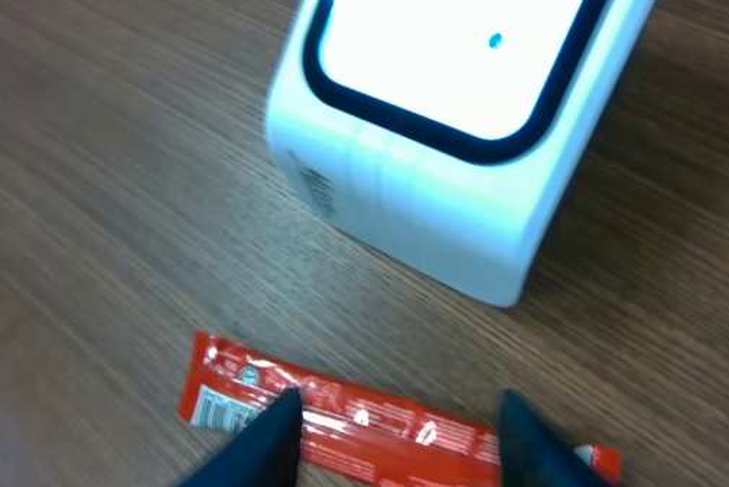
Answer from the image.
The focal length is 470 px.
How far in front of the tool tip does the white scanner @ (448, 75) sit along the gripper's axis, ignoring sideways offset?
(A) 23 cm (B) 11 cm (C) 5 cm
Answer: C
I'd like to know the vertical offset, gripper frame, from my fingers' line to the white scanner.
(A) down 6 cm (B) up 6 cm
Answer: B
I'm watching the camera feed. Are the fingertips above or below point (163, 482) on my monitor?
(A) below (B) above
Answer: B
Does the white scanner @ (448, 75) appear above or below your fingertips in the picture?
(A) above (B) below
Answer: A
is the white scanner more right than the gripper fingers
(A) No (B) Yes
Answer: B
